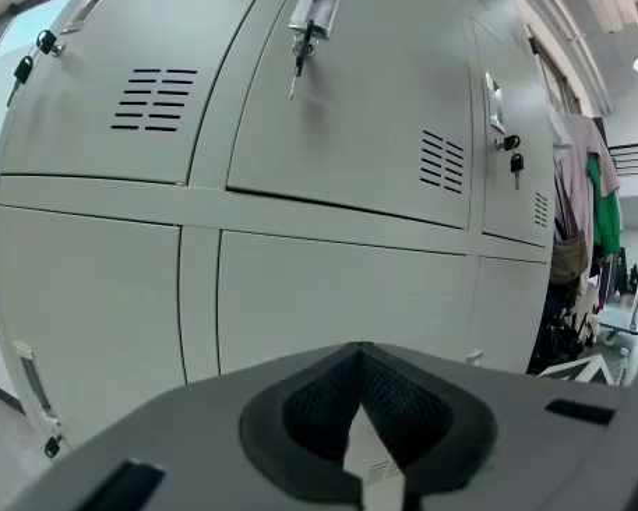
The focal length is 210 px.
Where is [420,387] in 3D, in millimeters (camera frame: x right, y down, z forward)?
(35, 49, 65)

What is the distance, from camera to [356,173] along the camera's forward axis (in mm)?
174

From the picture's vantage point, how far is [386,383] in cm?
8.2

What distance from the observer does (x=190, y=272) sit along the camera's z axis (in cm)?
15.5

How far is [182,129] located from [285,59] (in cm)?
10.7

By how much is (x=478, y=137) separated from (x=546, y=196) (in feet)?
0.854

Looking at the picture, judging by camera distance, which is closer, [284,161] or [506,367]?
[284,161]

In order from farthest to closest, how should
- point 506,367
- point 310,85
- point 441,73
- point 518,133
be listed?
1. point 506,367
2. point 518,133
3. point 441,73
4. point 310,85

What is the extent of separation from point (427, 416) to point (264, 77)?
24.3cm

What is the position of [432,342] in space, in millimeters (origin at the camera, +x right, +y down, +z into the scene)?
(130, 106, 218)

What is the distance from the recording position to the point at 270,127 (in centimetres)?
15.4

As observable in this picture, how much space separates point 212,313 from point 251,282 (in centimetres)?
4.1

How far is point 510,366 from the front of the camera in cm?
28.8

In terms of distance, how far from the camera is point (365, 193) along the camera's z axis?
0.179 metres

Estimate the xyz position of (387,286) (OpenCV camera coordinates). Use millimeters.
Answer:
(65, 31, 194)

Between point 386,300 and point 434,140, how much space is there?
0.183 metres

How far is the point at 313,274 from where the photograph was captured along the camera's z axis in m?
0.177

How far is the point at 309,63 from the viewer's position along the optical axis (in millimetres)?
151

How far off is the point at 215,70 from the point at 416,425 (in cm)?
26.6

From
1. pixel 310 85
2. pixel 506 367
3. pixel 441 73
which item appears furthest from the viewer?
pixel 506 367

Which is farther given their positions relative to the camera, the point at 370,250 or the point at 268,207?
the point at 370,250

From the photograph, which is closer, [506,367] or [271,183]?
[271,183]

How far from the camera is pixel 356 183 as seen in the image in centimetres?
17.5
